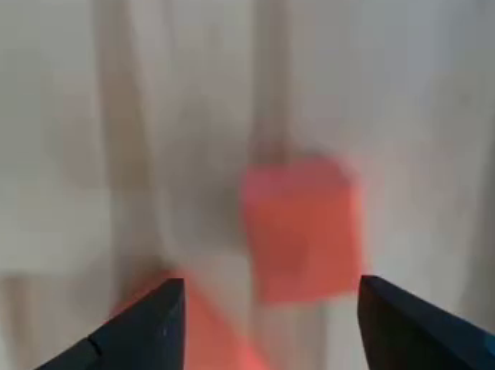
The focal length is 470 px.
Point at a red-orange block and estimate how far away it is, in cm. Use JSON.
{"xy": [299, 195], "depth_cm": 12.0}
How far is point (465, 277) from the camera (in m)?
0.155
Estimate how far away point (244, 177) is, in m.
0.141
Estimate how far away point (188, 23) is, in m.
0.127
